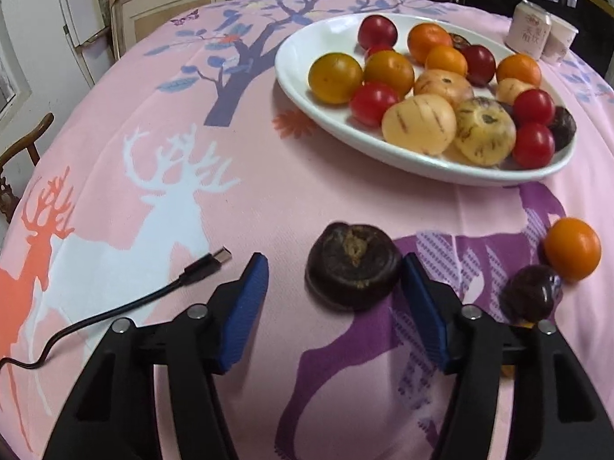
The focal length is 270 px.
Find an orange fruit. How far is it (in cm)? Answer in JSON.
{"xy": [427, 35], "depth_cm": 21.2}
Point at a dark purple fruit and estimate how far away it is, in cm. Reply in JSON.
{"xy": [529, 294], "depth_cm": 9.9}
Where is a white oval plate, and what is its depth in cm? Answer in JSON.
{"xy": [333, 35], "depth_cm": 24.1}
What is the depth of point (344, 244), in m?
0.111
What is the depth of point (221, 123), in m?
0.189
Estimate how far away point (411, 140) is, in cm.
13.1
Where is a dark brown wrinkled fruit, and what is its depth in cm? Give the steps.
Location: (353, 262)
Edges: (307, 259), (399, 273)
Size in the image = √((399 - 307)² + (273 - 259)²) = 93 px
Real size ≈ 3.7 cm
Distance from the camera = focal length · real size / size in the image = 270 · 3.7 / 93 = 10.7 cm
